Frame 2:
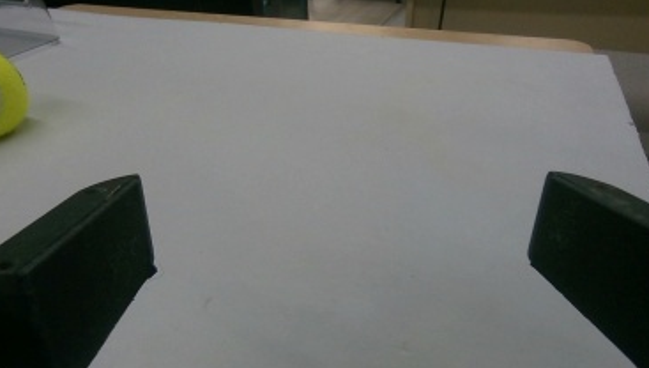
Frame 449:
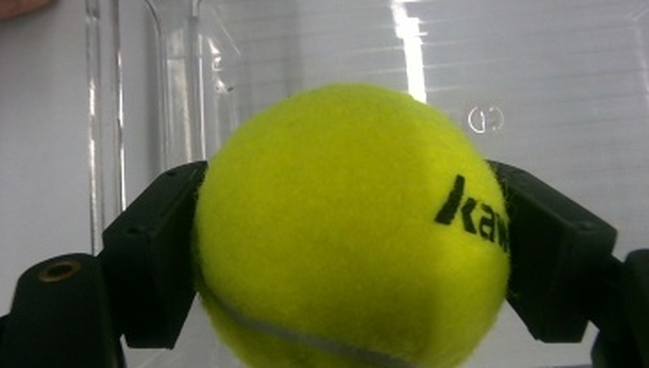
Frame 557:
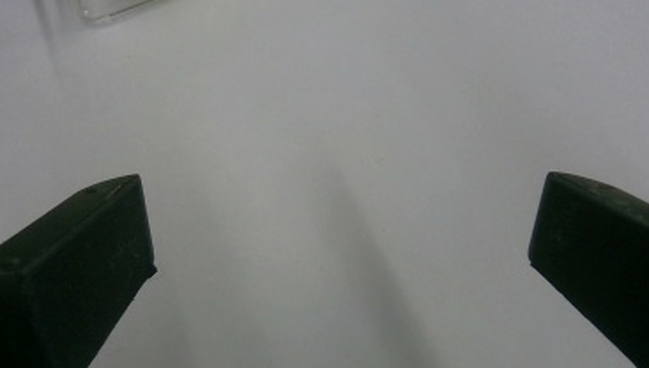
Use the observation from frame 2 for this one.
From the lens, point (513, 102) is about 10.6 inches away.
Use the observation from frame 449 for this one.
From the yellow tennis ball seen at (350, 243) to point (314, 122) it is 1.0 inches.
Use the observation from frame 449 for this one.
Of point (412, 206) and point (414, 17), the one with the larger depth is point (414, 17).
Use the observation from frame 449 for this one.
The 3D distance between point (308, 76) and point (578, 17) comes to 5.0 inches.
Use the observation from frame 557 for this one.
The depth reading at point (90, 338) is 2.5 inches.
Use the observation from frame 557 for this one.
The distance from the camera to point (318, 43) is 8.6 inches.
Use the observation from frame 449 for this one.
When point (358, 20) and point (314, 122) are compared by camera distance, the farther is point (358, 20).
